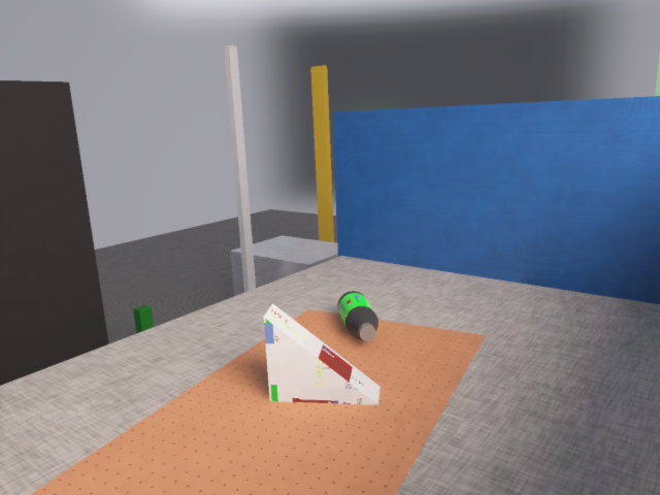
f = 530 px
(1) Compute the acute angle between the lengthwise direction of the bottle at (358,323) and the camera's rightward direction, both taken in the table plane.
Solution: 82°
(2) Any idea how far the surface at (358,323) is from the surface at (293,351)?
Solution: 23 centimetres
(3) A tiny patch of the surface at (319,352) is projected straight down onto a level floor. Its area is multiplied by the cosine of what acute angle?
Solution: 40°
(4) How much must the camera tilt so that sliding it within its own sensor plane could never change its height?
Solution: 76°
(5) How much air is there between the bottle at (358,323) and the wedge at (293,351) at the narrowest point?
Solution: 13 centimetres
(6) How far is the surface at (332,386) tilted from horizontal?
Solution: 90°
